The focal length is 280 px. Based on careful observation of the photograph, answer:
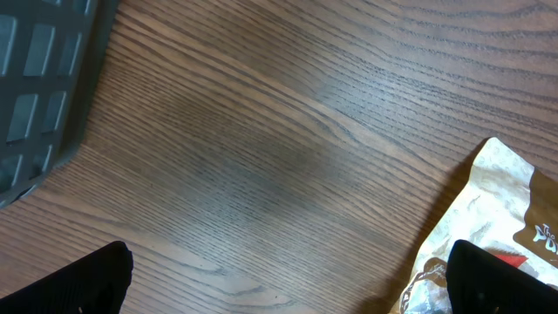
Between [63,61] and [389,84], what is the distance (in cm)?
20.6

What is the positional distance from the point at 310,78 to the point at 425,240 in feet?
0.464

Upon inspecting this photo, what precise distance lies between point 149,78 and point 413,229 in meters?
0.234

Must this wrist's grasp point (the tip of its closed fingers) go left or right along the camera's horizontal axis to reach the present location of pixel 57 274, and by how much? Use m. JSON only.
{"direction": "left", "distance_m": 0.056}

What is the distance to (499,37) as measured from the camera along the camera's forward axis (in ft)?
0.619

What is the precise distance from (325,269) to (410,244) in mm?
72

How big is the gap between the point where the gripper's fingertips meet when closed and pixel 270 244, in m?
0.145

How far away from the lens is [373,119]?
0.206 meters

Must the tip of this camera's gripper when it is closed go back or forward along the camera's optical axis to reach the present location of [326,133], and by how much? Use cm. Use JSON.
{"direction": "forward", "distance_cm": 11.4}

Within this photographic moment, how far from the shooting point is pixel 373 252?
0.761 feet

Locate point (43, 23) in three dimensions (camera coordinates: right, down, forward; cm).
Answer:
(-11.8, -6.7, 13.9)

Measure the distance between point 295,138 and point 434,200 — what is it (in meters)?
0.119

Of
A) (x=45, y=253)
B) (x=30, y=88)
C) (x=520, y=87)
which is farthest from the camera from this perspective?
(x=45, y=253)

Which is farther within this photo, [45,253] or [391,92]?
[45,253]

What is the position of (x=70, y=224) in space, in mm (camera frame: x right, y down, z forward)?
(-180, 57, 240)

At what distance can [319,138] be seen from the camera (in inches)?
8.29

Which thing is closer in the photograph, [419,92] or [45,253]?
[419,92]

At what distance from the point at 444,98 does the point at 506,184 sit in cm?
7.5

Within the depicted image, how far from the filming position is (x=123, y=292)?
91 mm

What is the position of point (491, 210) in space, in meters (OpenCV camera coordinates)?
(0.144, 0.036, 0.191)

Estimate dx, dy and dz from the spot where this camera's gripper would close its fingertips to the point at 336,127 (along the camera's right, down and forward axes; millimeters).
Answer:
(42, -56, 113)

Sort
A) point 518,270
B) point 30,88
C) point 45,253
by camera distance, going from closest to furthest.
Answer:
point 518,270
point 30,88
point 45,253

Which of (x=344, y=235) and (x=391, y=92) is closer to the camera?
(x=391, y=92)

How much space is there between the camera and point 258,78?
7.95 inches

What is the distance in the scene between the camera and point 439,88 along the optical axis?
0.649 ft

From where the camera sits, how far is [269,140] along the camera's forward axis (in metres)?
0.213

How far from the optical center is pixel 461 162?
210 mm
